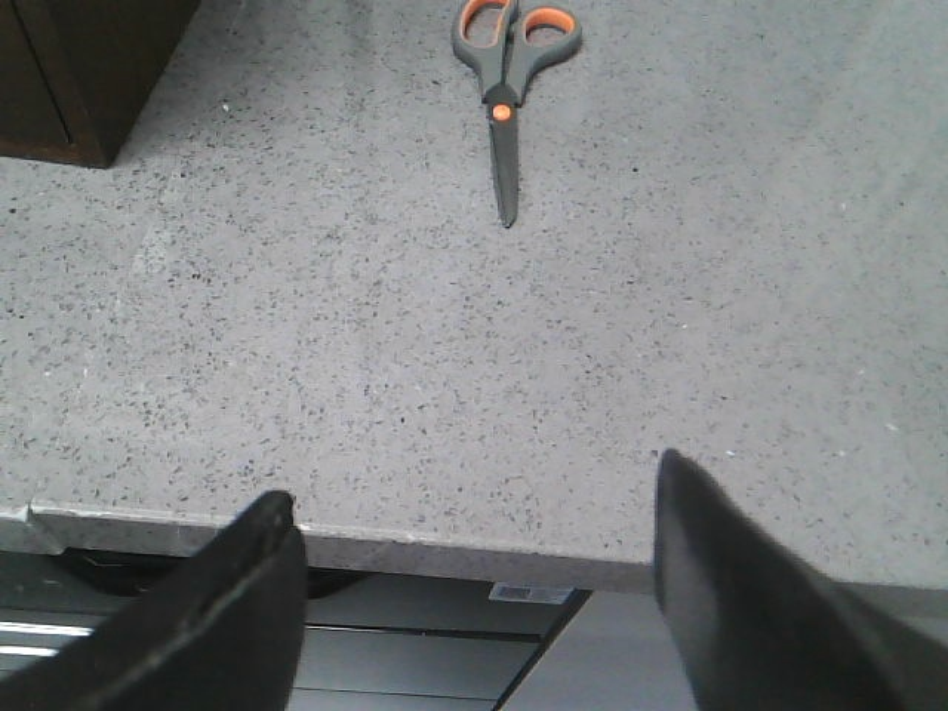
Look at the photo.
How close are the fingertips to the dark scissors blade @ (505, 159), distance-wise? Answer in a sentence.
The dark scissors blade @ (505, 159) is located 29.7 cm from the end effector's fingertips.
